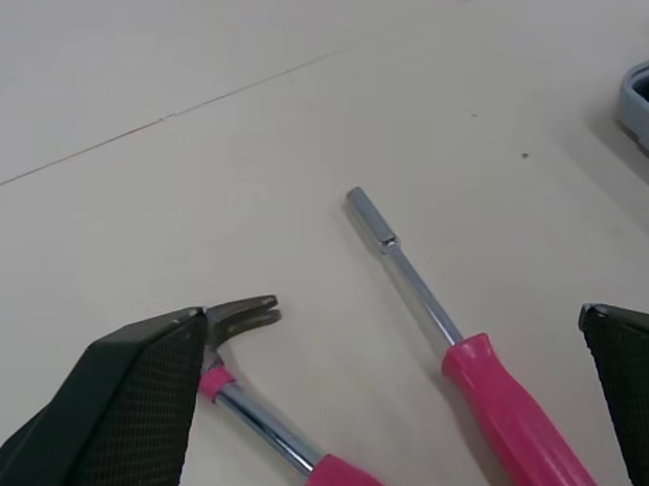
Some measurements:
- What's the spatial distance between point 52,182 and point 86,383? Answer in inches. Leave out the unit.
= 9.6
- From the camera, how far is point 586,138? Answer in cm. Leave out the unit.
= 25.5
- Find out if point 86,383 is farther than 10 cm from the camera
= No.
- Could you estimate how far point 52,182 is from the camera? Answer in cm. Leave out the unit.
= 28.3
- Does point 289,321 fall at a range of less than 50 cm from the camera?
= Yes.
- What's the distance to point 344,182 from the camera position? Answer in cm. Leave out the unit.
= 25.9
